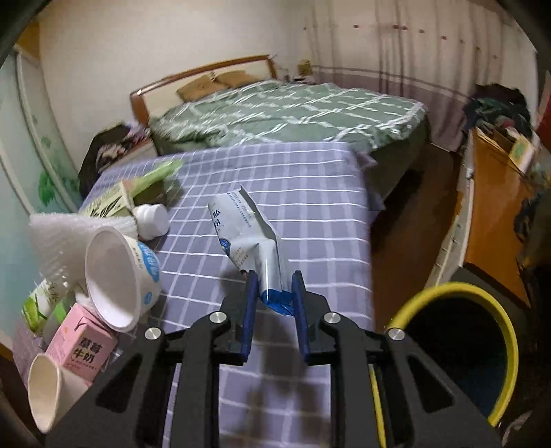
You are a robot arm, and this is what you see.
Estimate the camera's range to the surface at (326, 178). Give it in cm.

Looks like 28.3 cm.

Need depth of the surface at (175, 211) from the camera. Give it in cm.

About 28.8 cm from the camera.

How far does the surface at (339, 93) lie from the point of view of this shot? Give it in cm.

It's about 153.2 cm away.

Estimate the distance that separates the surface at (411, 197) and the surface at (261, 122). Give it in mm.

approx 1230 mm

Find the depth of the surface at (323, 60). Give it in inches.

I'd estimate 92.1 in.

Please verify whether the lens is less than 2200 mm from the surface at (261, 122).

Yes

